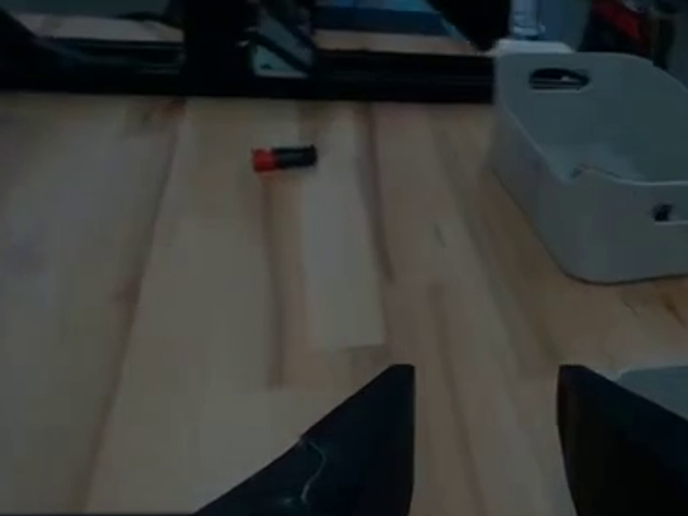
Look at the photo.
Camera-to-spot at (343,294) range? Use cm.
35.7
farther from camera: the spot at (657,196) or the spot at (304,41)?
spot at (304,41)
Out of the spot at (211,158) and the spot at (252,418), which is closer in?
spot at (252,418)
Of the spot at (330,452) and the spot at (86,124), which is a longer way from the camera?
spot at (86,124)
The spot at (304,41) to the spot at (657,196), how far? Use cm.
37.1
